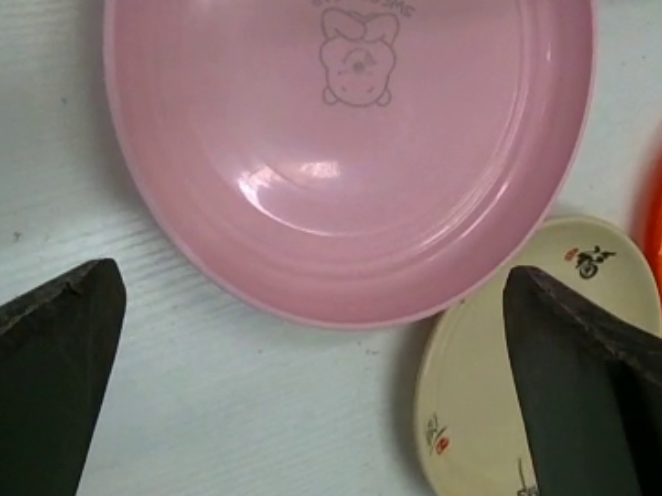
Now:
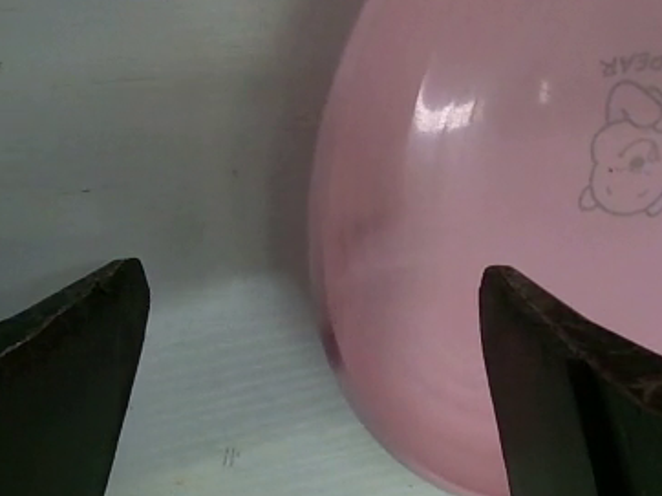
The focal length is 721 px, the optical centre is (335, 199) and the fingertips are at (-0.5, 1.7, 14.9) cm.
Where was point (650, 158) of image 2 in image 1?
[367, 62]
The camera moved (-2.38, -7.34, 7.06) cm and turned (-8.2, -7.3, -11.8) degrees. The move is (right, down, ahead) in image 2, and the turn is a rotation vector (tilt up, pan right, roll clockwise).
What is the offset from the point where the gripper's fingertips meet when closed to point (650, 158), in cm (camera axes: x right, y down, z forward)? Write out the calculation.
Same point in image 1: (367, 62)
Lens distortion: small
Without the rotation = (367, 62) rotated by (8.2, 7.3, 11.8) degrees = (503, -31)
Shift in y = -31 - 158 = -189 px
Pixels from centre = -31 - 199 = -230 px
Depth = (focal length · move down - pixels from centre · move ahead) / shift = (721 · (-7.34) - (-230) · 7.06) / (-189) = (-5292.14 - (-1623.8)) / (-189) = -3668.34 / (-189) = 19.4 cm
Right of the camera = (x - centre x) · depth / focal length = (650 - 335) · 19.4 / 721 = 8.5 cm
Down from the camera = (y - centre y) · depth / focal length = (158 - 199) · 19.4 / 721 = -1.1 cm
From the fingertips = (right, down, depth) - fingertips = (8.5, -1.1, 19.4) - (-0.5, 1.7, 14.9) = (9.0, -2.8, 4.5) cm
Would closing now pinch that exact spot? no
